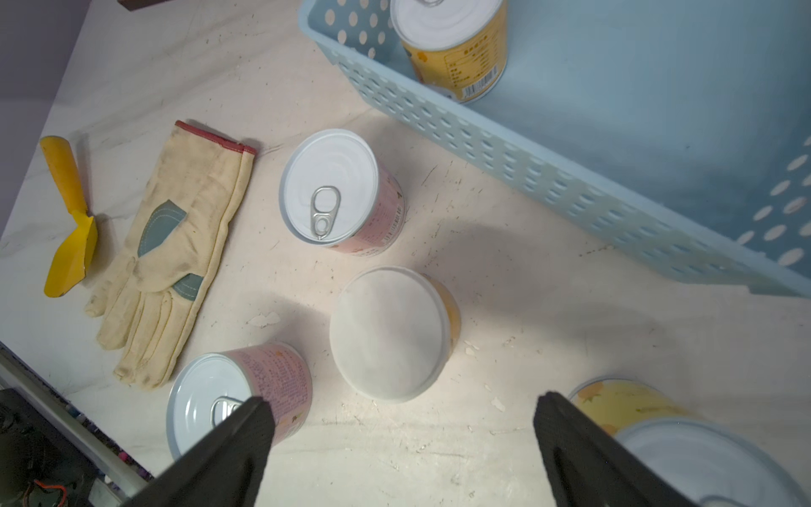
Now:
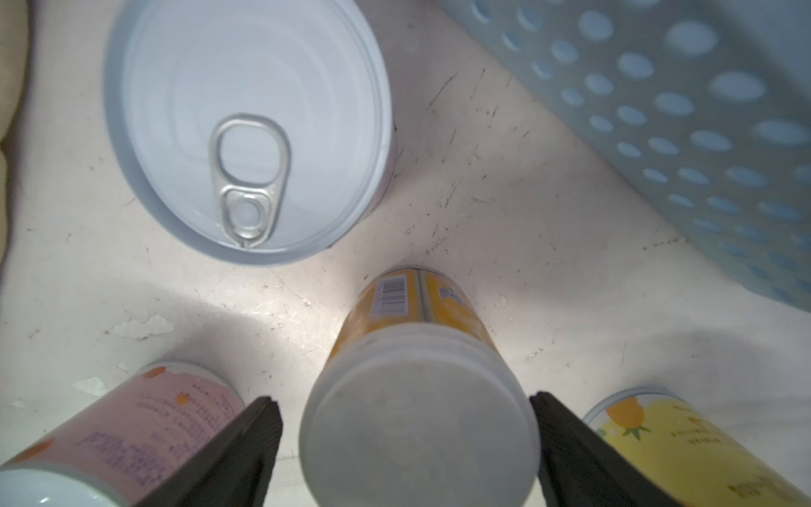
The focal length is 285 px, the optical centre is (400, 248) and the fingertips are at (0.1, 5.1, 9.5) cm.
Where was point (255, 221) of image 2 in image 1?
[324, 227]
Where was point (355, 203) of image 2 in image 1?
[363, 216]
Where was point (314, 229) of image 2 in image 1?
[346, 229]
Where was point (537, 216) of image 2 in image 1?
[494, 238]
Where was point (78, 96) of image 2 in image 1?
[261, 200]
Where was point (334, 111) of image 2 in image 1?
[357, 180]
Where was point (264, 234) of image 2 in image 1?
[326, 233]
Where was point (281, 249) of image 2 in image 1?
[332, 239]
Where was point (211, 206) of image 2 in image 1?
[309, 223]
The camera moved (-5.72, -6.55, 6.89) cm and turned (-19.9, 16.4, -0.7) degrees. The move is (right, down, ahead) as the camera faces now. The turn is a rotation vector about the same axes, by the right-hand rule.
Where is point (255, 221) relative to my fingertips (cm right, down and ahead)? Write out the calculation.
In image 1: (324, 227)
Lens distortion: small
With the camera's turn undone = (324, 227) rotated by (19.9, -16.4, 0.7) degrees = (213, 107)
Disparity in y = 107 - 221 = -114 px
Pixels from centre = 107 - 248 = -141 px
Depth = (focal length × move down - pixels from centre × move ahead) / disparity = (285 × (-6.55) - (-141) × 6.89) / (-114) = (-1866.75 - (-971.49)) / (-114) = -895.26 / (-114) = 7.9 cm
Right of the camera = (x - centre x) × depth / focal length = (255 - 400) × 7.9 / 285 = -4.0 cm
Down from the camera = (y - centre y) × depth / focal length = (221 - 248) × 7.9 / 285 = -0.7 cm
Offset = (right, down, depth) - fingertips = (-4.0, -0.7, 7.9) - (0.1, 5.1, 9.5) = (-4.1, -5.8, -1.6) cm
Between the fingers? no
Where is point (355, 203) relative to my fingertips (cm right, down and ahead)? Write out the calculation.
In image 1: (363, 216)
Lens distortion: small
With the camera's turn undone = (363, 216) rotated by (19.9, -16.4, 0.7) degrees = (265, 97)
Disparity in y = 97 - 203 = -106 px
Pixels from centre = 97 - 248 = -151 px
Depth = (focal length × move down - pixels from centre × move ahead) / disparity = (285 × (-6.55) - (-151) × 6.89) / (-106) = (-1866.75 - (-1040.39)) / (-106) = -826.36 / (-106) = 7.8 cm
Right of the camera = (x - centre x) × depth / focal length = (355 - 400) × 7.8 / 285 = -1.2 cm
Down from the camera = (y - centre y) × depth / focal length = (203 - 248) × 7.8 / 285 = -1.2 cm
Offset = (right, down, depth) - fingertips = (-1.2, -1.2, 7.8) - (0.1, 5.1, 9.5) = (-1.3, -6.3, -1.7) cm
Between the fingers? no
